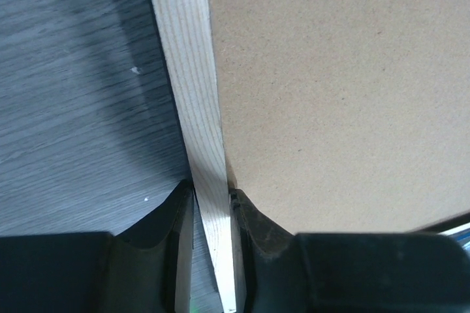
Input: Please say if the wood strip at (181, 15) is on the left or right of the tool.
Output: Left.
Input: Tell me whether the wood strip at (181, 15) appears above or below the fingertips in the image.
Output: Above.
